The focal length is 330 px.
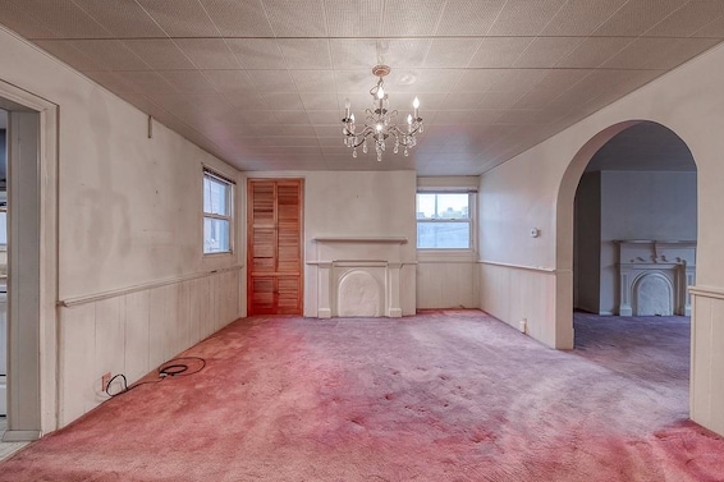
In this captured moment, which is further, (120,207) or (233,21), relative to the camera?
(120,207)

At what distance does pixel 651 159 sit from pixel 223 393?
6.38 metres

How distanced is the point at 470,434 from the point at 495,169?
166 inches

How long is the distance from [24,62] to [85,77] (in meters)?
0.41

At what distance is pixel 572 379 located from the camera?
2.88 m

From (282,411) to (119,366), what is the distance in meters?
1.43

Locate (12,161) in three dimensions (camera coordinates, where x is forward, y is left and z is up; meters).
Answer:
(2.00, 2.15, 0.49)

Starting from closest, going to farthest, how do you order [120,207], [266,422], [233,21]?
[233,21] < [266,422] < [120,207]

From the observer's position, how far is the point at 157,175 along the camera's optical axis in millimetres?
3199

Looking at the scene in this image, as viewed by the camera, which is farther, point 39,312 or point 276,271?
point 276,271

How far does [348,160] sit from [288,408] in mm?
3396

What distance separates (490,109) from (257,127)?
7.37 feet

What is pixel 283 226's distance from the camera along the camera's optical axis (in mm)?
5431

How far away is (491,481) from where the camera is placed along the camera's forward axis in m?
1.63

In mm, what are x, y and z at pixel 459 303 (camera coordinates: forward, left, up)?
(5984, -1767, -1136)

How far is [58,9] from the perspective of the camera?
1659 millimetres

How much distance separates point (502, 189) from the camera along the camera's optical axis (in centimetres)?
503

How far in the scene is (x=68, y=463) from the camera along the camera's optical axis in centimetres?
175

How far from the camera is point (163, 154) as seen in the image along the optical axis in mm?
3292

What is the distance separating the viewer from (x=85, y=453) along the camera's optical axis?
1.84 m

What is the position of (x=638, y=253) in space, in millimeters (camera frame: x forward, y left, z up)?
(5587, -4639, -217)

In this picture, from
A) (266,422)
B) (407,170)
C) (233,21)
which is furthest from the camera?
(407,170)

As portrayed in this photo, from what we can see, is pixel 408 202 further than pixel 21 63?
Yes
